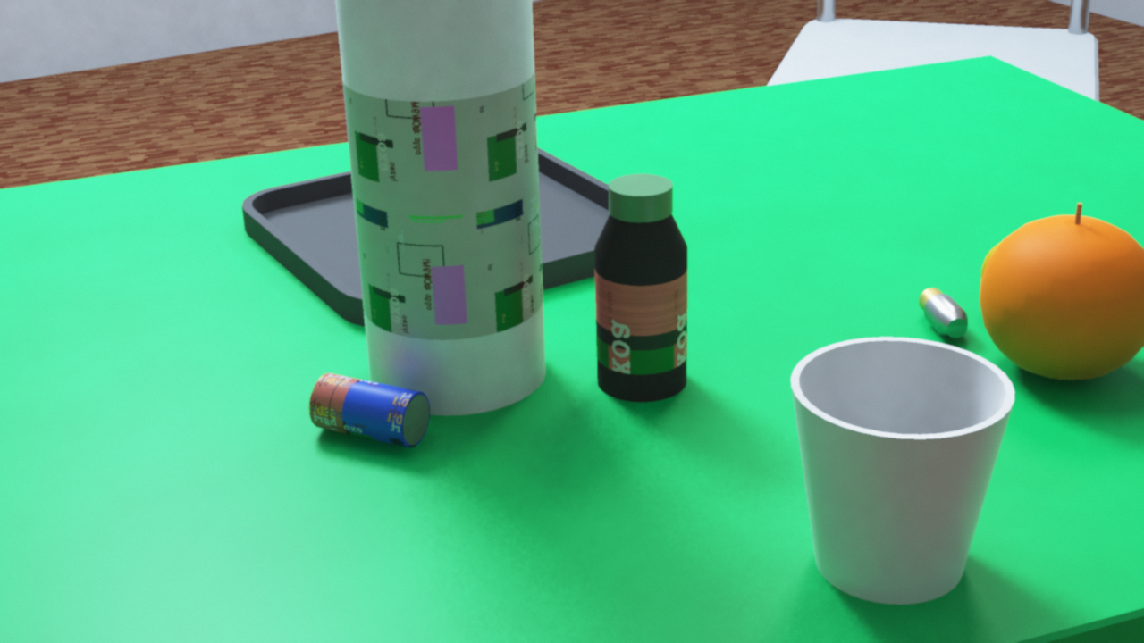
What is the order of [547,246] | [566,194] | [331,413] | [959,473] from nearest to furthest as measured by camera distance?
[959,473] → [331,413] → [547,246] → [566,194]

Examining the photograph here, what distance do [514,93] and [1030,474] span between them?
0.924 feet

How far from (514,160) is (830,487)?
0.22m

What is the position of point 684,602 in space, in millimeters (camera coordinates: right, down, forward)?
(43, 108, 598)

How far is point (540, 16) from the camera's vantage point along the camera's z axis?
14.372 feet

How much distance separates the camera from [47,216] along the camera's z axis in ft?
3.26

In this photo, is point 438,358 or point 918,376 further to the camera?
point 438,358

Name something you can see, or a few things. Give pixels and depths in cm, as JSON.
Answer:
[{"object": "battery", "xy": [369, 410], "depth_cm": 70.4}, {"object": "plug", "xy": [944, 313], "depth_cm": 79.3}]

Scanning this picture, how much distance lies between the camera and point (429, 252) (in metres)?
0.70

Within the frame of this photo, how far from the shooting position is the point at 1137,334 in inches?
28.40

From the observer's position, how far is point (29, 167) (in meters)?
3.31

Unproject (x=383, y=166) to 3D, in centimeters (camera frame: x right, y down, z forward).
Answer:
(-8.4, -6.9, 69.3)

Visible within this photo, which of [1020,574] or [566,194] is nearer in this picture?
[1020,574]

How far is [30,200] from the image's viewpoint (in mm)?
1022

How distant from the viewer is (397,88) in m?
0.67

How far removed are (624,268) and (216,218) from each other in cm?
36.6

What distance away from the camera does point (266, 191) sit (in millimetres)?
979

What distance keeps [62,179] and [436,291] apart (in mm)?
2735
